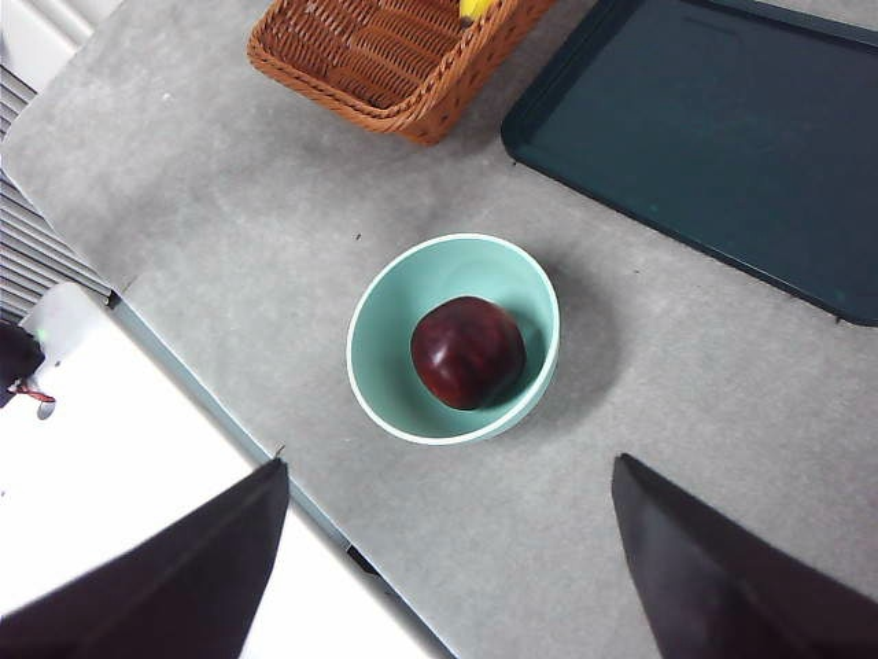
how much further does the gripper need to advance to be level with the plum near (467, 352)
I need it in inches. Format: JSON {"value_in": 7.3}
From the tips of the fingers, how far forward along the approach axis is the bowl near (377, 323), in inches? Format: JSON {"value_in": 8.8}
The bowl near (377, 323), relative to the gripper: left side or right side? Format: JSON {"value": "left"}
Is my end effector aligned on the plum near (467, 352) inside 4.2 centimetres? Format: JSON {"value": false}
